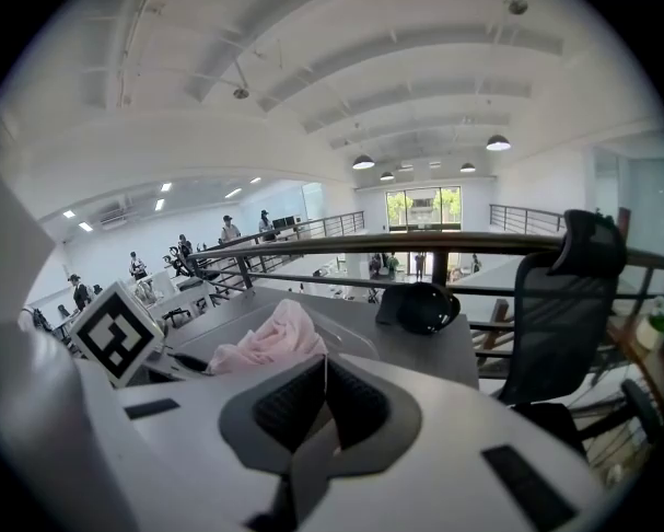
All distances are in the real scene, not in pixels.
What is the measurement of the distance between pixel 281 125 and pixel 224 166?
1.941 m

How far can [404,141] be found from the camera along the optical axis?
447.6 cm

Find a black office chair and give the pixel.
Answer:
(572, 307)

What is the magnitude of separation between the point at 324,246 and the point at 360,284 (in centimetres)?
28.4

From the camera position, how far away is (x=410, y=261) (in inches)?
283.57

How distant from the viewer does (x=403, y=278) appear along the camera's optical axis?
6984mm

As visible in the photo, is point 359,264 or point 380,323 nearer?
point 380,323

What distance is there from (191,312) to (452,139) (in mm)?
8139

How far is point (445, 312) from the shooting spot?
43.1 cm

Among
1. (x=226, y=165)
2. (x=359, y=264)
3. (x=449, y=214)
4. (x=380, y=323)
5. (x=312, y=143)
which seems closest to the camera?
(x=380, y=323)

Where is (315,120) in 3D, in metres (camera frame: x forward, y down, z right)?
(3.488, -3.781, -0.401)

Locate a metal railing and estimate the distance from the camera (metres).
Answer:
[414, 245], 0.635 metres

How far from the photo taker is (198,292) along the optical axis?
1355 millimetres

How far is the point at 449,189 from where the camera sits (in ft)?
17.554

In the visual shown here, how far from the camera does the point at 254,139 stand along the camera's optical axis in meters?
2.637

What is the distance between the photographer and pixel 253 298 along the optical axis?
3.039ft

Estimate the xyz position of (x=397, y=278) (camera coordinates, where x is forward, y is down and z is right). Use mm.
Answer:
(6975, 546, 2893)

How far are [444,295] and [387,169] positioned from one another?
6780 millimetres

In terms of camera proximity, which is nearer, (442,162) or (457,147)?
(457,147)

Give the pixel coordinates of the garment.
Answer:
(272, 342)
